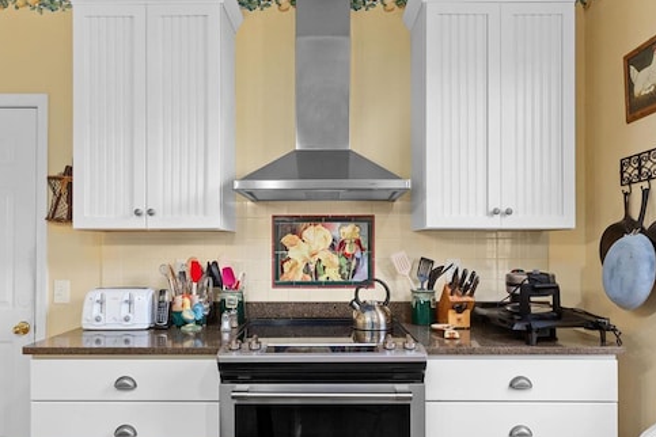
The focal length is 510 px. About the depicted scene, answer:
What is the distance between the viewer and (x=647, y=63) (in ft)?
7.04

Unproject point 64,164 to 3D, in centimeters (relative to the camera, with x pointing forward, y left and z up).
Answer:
(266, 137, 28)

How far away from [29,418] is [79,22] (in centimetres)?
198

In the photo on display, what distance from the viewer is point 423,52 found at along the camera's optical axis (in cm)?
243

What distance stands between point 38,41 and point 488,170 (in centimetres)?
238

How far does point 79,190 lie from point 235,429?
130 cm

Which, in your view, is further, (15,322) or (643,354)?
(15,322)

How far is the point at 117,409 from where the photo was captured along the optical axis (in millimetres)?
1966

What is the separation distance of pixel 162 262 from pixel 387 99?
4.80 feet

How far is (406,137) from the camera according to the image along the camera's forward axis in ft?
8.95

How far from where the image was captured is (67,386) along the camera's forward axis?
1972mm

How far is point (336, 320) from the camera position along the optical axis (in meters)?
2.62

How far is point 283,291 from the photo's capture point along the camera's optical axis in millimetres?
2666

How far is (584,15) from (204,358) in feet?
8.38

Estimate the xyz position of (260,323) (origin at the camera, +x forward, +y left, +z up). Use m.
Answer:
(2.59, 0.35, -0.54)

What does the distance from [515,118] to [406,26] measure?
798 millimetres

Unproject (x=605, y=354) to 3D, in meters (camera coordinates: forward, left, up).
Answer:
(1.95, -1.06, -0.53)

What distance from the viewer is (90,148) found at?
2358mm

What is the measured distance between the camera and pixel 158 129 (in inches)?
92.9

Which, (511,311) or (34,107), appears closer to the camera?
(511,311)
